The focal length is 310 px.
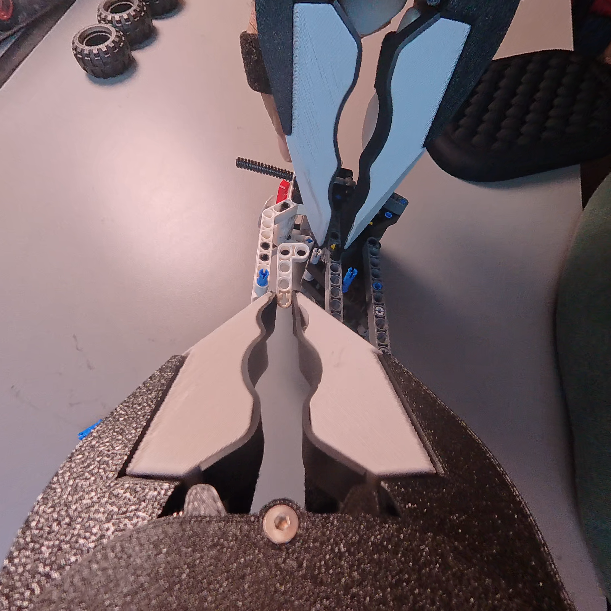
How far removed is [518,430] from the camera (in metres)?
0.20

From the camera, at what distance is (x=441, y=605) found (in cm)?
4.1

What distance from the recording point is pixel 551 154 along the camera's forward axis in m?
0.28

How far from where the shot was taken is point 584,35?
0.78m

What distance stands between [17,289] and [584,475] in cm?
40.3

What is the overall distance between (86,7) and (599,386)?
0.64m

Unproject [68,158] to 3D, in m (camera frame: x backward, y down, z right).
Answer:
(-0.293, -0.137, -0.226)

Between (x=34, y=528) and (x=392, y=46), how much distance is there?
0.592 feet

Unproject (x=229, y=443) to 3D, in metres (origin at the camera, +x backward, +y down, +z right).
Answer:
(-0.066, 0.032, -0.018)

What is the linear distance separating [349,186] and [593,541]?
0.793 feet

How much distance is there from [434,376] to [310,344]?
0.14 meters

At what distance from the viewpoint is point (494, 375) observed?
21.2 cm

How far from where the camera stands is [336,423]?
73mm

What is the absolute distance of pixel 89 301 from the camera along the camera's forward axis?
0.23m

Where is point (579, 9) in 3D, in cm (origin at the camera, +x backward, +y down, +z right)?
(-72.6, -60.2, 56.0)

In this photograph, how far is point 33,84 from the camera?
337 millimetres

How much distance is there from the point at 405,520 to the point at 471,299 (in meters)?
0.21

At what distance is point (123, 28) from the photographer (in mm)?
347
